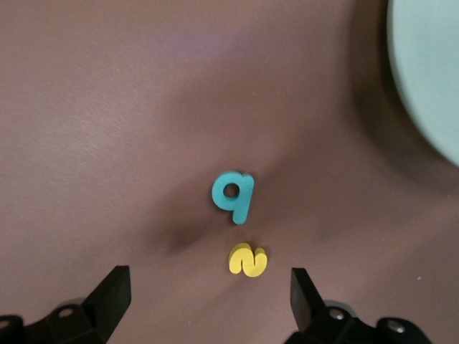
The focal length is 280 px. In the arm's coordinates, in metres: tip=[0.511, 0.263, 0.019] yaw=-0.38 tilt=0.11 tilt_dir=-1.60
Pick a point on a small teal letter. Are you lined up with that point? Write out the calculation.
Small teal letter: pixel (238, 204)
Spot straight below the gripper: (213, 253)
Offset right in the picture ≈ 0.016 m
Offset up in the picture ≈ 0.038 m
Picture right, in the arm's axes = (cos(yaw), sin(yaw)) = (cos(-0.38), sin(-0.38)) = (0.929, -0.371)
Picture up, in the arm's axes = (-sin(yaw), cos(yaw)) = (0.371, 0.929)
Move = offset right × picture right + offset up × picture up = 0.016 × (0.929, -0.371) + 0.038 × (0.371, 0.929) = (0.029, 0.029) m
Goal = tip + move = (0.511, 0.263) + (0.029, 0.029) = (0.540, 0.292) m
Distance to move = √(0.029² + 0.029²) = 0.041 m
Lined up (within 0.02 m)? 0.041 ≥ 0.02, so no
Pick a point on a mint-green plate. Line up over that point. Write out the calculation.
Mint-green plate: pixel (423, 26)
Spot straight below the gripper: (213, 253)
Offset right in the picture ≈ 0.121 m
Offset up in the picture ≈ 0.139 m
Picture right, in the arm's axes = (cos(yaw), sin(yaw)) = (cos(-0.38), sin(-0.38)) = (0.929, -0.371)
Picture up, in the arm's axes = (-sin(yaw), cos(yaw)) = (0.371, 0.929)
Move = offset right × picture right + offset up × picture up = 0.121 × (0.929, -0.371) + 0.139 × (0.371, 0.929) = (0.164, 0.084) m
Goal = tip + move = (0.511, 0.263) + (0.164, 0.084) = (0.675, 0.347) m
Distance to move = √(0.164² + 0.084²) = 0.184 m
Lined up before the move (within 0.02 m)? 0.184 ≥ 0.02, so no
